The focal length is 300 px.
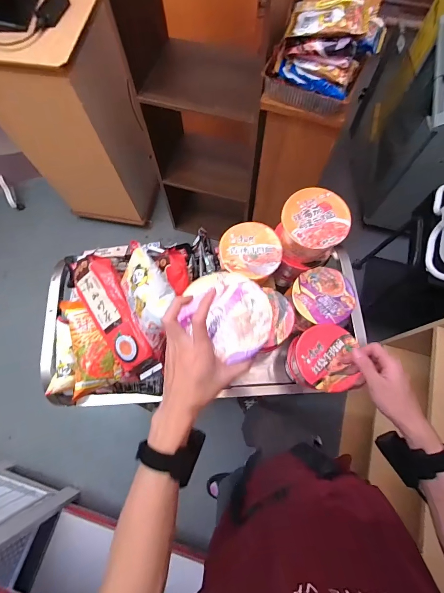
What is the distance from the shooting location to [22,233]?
1.71 m

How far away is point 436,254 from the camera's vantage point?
87.4 centimetres

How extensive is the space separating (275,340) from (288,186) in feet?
2.02

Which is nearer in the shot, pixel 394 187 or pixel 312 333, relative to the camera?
pixel 312 333

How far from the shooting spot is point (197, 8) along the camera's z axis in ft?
3.95

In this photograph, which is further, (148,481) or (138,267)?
(138,267)

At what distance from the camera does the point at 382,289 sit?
1288 mm

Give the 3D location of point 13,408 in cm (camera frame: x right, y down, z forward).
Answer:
(-136.0, 72.8, 198.6)

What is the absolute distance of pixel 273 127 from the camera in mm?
861

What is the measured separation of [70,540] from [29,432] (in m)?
0.43

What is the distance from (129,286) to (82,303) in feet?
0.56

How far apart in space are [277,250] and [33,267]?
5.574ft

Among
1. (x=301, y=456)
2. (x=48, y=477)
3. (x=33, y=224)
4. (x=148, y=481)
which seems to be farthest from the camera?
(x=33, y=224)

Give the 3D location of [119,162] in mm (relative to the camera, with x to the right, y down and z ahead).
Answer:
(-402, -526, 1196)

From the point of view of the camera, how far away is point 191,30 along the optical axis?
1269 millimetres

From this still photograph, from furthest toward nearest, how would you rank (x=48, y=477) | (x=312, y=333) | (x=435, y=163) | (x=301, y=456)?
(x=48, y=477), (x=435, y=163), (x=312, y=333), (x=301, y=456)

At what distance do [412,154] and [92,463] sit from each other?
1.73 meters

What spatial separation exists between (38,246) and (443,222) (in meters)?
1.94

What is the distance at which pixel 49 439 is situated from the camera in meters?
1.23

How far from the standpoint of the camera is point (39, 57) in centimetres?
84.2

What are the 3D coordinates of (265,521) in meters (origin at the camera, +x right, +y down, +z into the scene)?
(0.061, 0.312, 0.422)

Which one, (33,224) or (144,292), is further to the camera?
(33,224)

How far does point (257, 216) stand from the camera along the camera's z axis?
119.9 cm
